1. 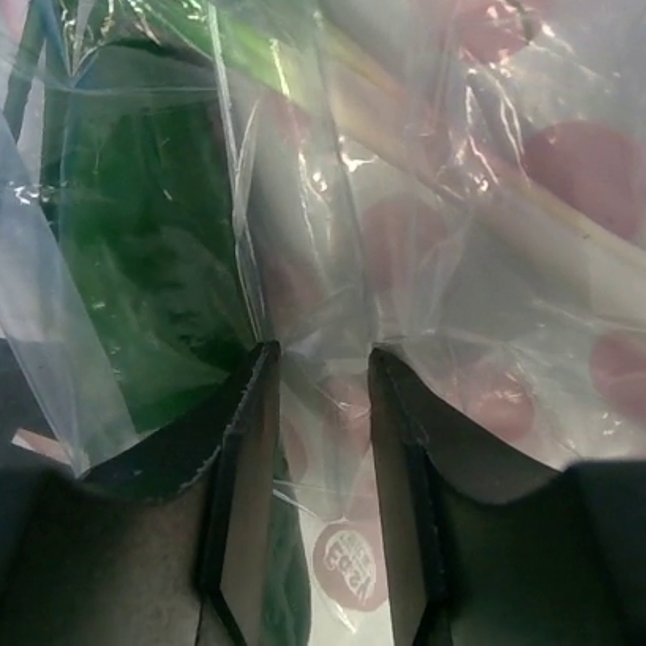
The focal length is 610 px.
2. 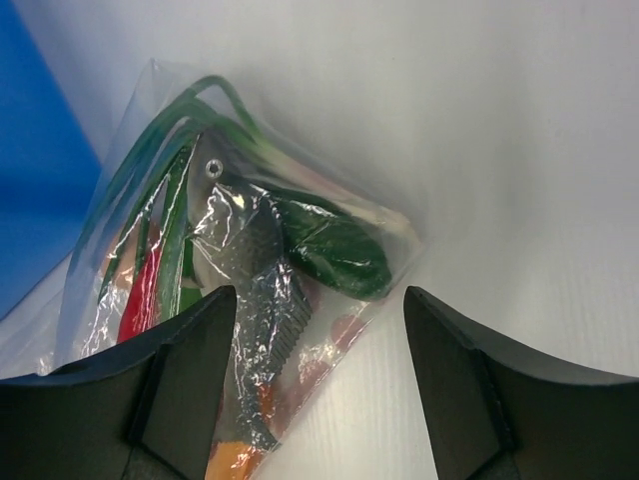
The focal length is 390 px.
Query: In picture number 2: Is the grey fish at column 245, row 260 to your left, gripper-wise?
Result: Yes.
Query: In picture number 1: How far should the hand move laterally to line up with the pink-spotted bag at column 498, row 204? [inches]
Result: right by 1.5
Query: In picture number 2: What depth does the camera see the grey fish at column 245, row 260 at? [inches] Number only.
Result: 8.8
